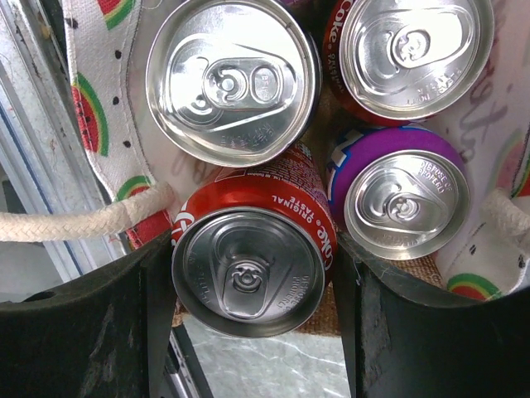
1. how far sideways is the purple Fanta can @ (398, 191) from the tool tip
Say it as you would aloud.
right by six centimetres
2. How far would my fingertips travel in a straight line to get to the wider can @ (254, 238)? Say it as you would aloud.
four centimetres
